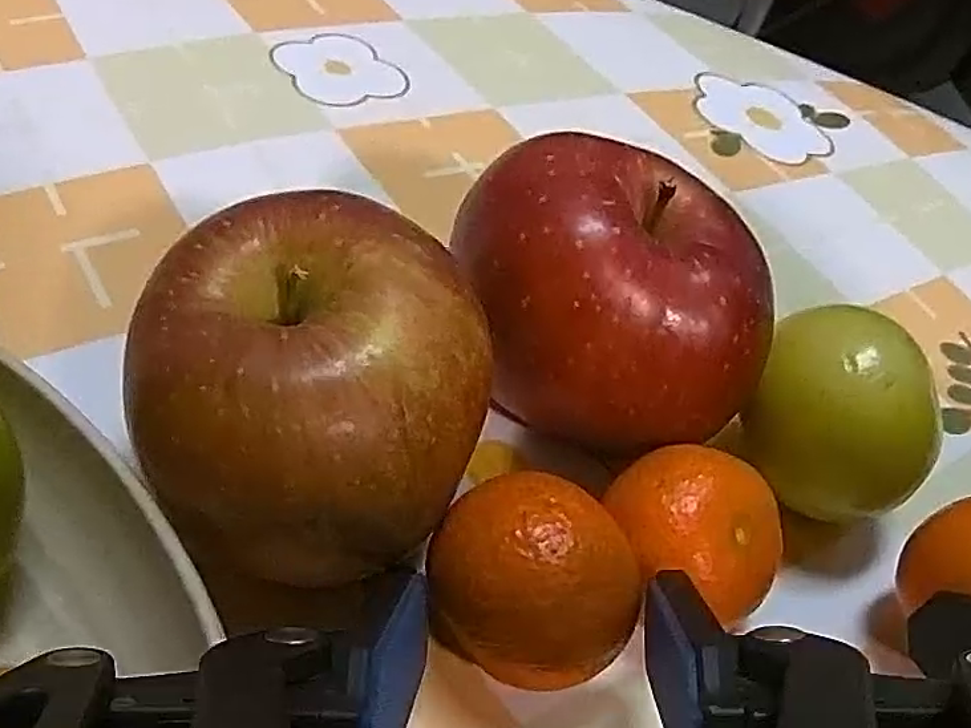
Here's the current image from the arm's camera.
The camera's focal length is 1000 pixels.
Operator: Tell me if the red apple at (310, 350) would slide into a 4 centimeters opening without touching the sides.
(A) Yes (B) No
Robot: (B)
